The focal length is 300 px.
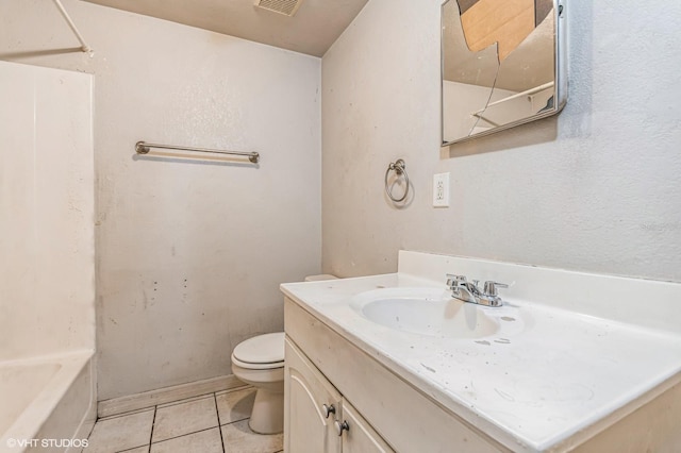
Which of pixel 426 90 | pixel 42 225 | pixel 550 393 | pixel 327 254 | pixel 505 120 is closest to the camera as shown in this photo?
pixel 550 393

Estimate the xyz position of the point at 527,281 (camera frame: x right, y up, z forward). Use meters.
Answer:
(0.51, -0.15, 0.83)

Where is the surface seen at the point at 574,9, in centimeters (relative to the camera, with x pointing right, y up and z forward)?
(58, 54, 75)

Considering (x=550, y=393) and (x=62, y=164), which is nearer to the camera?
(x=550, y=393)

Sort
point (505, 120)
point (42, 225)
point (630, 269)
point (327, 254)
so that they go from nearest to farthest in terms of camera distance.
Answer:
point (630, 269) → point (505, 120) → point (42, 225) → point (327, 254)

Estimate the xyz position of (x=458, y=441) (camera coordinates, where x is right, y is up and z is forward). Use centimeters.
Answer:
(15, -28, 40)

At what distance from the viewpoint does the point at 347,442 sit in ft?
2.14

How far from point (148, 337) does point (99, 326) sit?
241mm

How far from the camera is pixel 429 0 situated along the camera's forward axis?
1193mm

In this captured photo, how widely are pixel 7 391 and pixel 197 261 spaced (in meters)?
0.90

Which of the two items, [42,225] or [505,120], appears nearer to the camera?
[505,120]

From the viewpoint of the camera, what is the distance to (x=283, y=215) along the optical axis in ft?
6.71

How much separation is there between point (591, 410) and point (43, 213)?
2.07 meters

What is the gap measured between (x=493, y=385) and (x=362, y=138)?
4.65 feet

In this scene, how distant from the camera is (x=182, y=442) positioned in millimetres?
1406

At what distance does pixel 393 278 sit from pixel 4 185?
180cm

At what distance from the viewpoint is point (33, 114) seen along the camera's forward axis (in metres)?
1.45

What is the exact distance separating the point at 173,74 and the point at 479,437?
2.12 metres

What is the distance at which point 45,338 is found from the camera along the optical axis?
144 cm

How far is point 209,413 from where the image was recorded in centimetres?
164

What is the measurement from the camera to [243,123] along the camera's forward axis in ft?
6.30

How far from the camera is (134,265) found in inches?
66.3

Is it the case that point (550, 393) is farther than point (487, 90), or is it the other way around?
point (487, 90)
